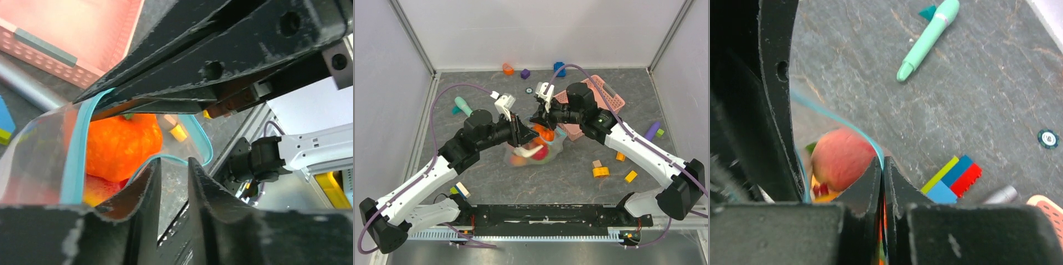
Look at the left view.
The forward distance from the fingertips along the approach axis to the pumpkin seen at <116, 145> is 0.024m.
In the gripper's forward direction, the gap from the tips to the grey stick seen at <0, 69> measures 0.203m.
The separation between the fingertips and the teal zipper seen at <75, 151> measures 0.065m.
